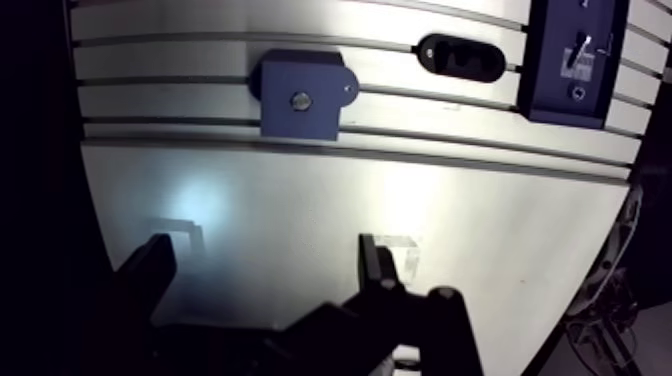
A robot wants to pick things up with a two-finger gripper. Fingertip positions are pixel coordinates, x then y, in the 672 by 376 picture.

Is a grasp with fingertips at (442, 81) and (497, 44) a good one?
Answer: No

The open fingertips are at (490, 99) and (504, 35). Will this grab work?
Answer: No

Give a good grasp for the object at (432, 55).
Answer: [[456, 86], [468, 35]]

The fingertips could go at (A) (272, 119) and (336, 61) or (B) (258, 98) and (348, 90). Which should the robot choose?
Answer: B

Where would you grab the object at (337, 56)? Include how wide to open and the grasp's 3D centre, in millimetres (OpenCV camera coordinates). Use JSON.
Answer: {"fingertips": [[257, 90], [348, 96]], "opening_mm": 90, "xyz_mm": [-29, -103, 366]}

